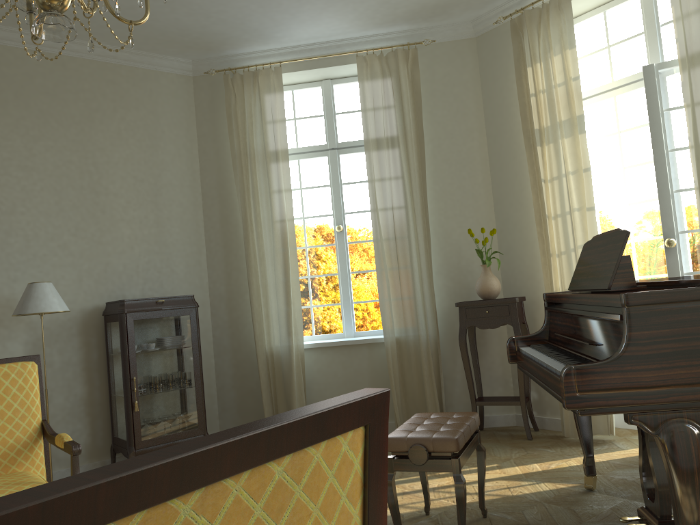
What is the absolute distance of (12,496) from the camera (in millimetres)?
499

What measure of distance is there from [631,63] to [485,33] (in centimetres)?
130

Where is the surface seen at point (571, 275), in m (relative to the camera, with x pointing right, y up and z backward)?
(1.70, -0.10, -4.65)

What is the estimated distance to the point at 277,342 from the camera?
17.8ft

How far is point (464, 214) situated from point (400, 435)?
2950 mm

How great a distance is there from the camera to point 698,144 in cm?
383

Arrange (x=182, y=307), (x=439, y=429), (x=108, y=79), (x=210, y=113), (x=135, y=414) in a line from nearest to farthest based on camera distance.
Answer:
1. (x=439, y=429)
2. (x=135, y=414)
3. (x=182, y=307)
4. (x=108, y=79)
5. (x=210, y=113)

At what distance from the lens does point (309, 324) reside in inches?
232

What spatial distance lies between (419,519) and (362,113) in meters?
3.47

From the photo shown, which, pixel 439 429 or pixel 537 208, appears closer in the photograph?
pixel 439 429

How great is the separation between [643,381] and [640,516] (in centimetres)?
121

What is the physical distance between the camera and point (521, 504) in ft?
11.1

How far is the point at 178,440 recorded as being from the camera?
4821 mm

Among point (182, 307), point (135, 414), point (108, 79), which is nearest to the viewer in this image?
point (135, 414)

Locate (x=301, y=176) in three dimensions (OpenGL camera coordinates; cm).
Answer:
(-48, 85, -597)

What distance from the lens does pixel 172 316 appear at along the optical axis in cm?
489

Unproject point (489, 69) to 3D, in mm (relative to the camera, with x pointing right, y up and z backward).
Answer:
(1241, 1723, -5407)

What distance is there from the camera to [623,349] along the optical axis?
2.18m

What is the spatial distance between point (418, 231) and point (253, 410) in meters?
2.22

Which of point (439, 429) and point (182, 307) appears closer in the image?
point (439, 429)

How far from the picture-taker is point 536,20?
4.79m

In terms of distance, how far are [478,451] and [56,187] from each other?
153 inches

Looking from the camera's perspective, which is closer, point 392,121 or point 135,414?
point 135,414
